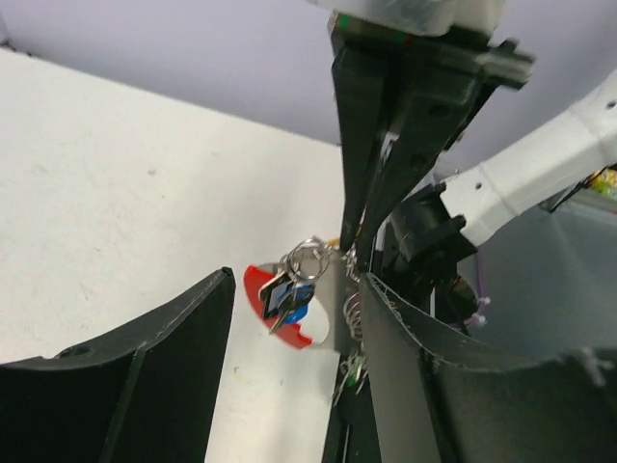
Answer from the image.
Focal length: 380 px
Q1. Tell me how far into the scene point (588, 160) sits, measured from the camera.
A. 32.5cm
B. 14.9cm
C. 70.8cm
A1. A

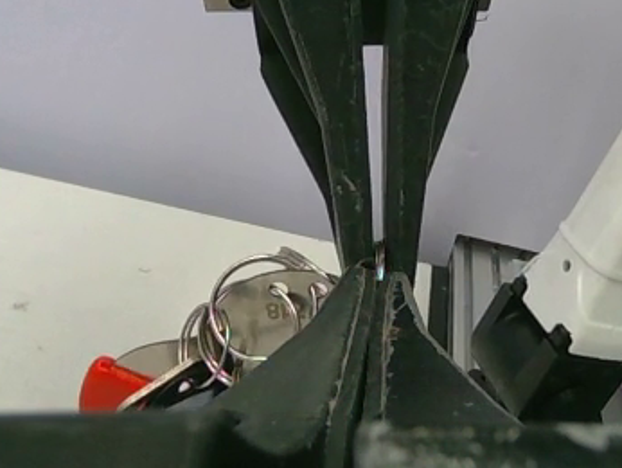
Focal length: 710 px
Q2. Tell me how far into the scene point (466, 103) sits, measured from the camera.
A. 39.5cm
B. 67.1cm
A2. B

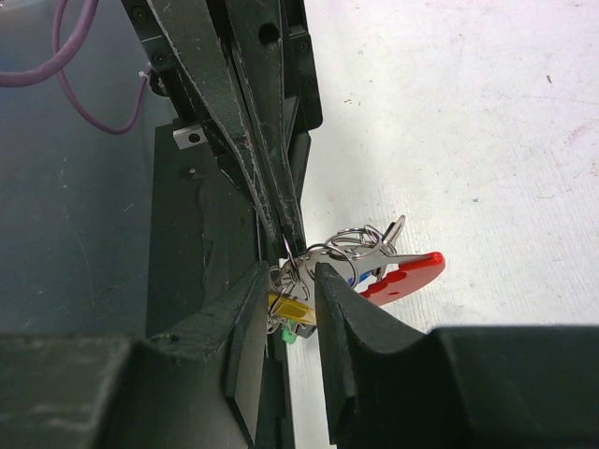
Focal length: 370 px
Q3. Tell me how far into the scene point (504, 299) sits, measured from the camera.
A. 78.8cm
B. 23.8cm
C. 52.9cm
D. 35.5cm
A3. D

